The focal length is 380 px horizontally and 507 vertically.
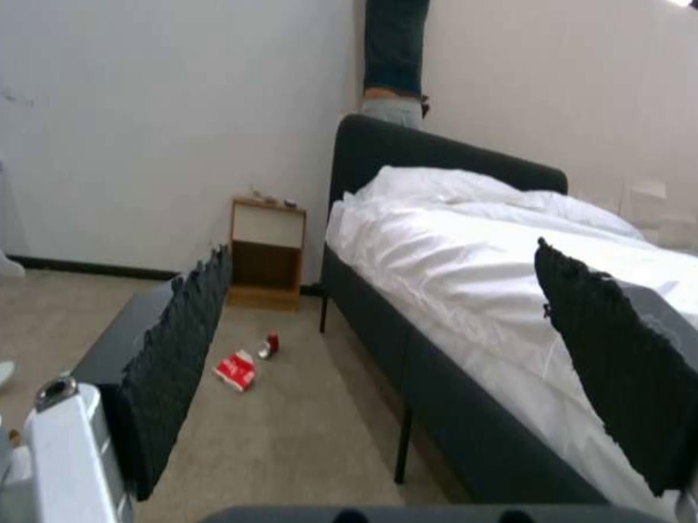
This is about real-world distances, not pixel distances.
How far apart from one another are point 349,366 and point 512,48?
6.787ft

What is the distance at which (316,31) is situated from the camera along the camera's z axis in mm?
2201

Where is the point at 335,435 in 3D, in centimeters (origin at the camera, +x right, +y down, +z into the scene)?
(-4.3, 41.1, 116.8)

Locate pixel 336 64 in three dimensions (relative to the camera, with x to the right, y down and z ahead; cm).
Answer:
(-7.3, -89.8, 226.3)

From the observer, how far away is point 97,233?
6.559 ft

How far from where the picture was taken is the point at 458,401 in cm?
74.9

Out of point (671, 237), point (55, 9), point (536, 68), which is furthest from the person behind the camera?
point (671, 237)

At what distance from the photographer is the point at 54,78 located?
1.854 meters

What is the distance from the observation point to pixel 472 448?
0.703m

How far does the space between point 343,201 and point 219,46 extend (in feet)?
3.289

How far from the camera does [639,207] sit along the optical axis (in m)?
3.226

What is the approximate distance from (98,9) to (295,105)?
1.026 metres

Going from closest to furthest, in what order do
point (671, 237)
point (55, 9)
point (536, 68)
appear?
point (55, 9) → point (536, 68) → point (671, 237)

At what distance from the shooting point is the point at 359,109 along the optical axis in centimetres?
233.7

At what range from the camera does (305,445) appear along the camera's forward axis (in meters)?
1.097

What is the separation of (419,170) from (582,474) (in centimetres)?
132.3

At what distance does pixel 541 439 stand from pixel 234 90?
6.703 ft

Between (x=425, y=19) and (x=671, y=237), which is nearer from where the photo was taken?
(x=425, y=19)

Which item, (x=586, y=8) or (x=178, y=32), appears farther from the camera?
(x=586, y=8)

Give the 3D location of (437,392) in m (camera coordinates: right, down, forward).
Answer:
(0.199, 0.221, 0.829)

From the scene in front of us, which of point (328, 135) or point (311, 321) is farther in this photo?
point (328, 135)

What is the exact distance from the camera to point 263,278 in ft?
6.860

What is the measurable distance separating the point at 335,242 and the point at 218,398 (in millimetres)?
677
